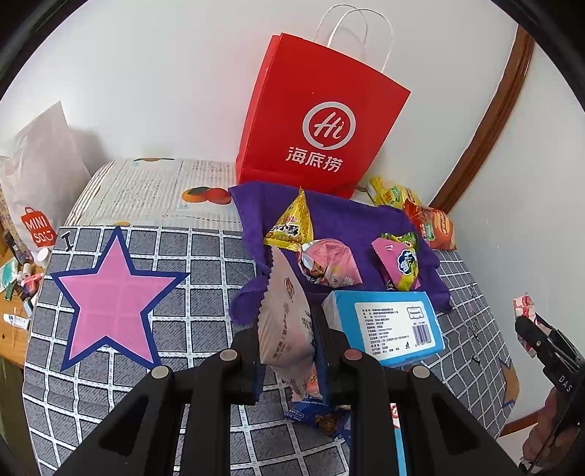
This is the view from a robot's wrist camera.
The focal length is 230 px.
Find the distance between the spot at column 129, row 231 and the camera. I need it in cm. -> Close to 24 centimeters.
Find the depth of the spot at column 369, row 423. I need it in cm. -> It's roughly 4 centimeters from the lens.
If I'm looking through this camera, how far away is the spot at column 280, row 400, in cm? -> Approximately 18 centimeters.
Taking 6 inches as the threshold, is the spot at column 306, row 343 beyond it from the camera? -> No
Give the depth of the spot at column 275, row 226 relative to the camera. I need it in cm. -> 31 centimeters, roughly.
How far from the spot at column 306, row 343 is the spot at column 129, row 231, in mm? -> 266 millimeters
